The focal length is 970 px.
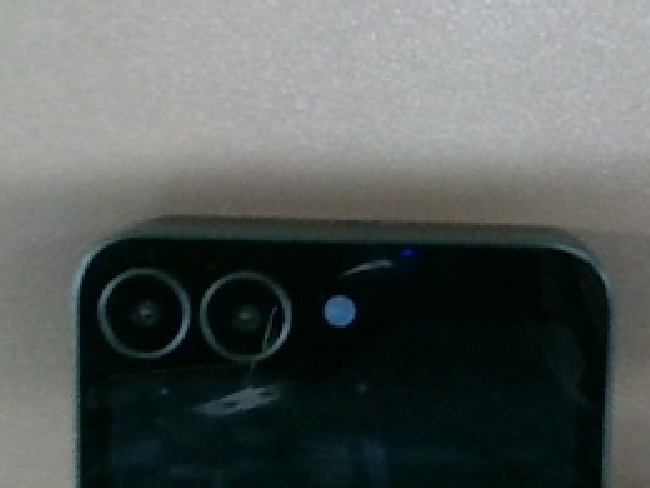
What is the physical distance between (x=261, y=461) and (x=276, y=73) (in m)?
0.053

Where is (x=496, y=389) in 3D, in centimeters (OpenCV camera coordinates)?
(2.3, 1.9, 12.7)

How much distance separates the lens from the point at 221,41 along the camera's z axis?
0.138 meters

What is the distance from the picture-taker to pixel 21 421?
151mm

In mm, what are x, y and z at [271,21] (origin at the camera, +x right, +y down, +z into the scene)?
(-7, -31, 137)

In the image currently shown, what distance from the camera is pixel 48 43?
0.141 m

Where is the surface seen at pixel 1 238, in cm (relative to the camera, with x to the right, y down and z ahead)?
(-4.6, -0.1, 14.7)

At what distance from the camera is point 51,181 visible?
0.145 m

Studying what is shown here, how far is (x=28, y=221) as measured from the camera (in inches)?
5.75

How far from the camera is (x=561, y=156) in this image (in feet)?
0.444

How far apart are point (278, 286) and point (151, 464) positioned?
2.9 cm

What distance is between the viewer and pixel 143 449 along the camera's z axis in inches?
5.20

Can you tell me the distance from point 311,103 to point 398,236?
0.026m

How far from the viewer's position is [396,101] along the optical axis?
0.137 metres

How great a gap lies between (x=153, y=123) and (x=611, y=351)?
71 millimetres

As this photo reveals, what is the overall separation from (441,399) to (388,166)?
1.33 inches

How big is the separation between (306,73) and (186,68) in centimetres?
1.7

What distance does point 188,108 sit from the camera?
14.1 cm
